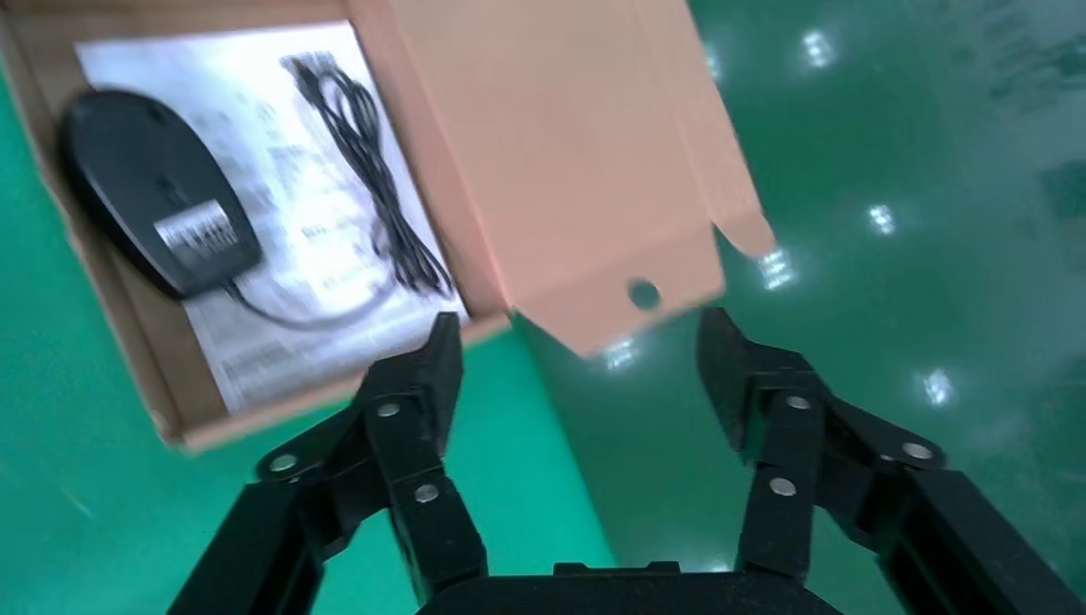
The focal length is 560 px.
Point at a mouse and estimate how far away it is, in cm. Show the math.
Location: (154, 194)
Opposite edges: (102, 230), (208, 148)
Size in the image = √((208 − 102)² + (230 − 148)²) = 134 px
Physical size ≈ 6.1 cm
Distance = focal length × physical size / size in the image = 560 × 6.1 / 134 = 25.5 cm
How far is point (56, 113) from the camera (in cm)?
27.6
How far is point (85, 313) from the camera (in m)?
0.273
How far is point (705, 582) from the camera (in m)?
0.069
